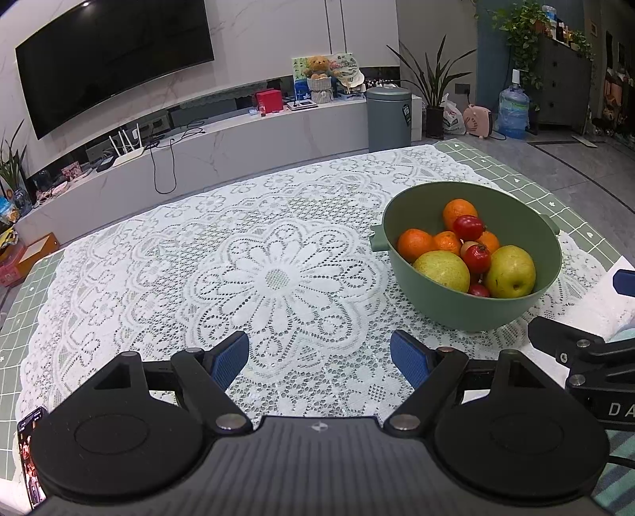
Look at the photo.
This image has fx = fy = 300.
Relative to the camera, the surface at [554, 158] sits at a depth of 1.57 m.
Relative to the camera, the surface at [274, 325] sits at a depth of 0.31 m.
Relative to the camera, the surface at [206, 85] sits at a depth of 1.41 m.
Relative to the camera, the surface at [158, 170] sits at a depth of 1.39 m.
